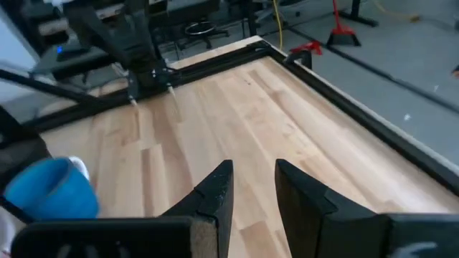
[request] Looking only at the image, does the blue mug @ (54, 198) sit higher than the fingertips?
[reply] no
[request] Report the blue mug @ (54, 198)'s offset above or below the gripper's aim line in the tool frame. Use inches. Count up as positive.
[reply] -5.4
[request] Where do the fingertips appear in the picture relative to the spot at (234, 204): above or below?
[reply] above
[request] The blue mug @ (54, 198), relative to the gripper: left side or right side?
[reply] left
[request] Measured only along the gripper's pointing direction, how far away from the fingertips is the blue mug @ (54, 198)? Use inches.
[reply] 6.3
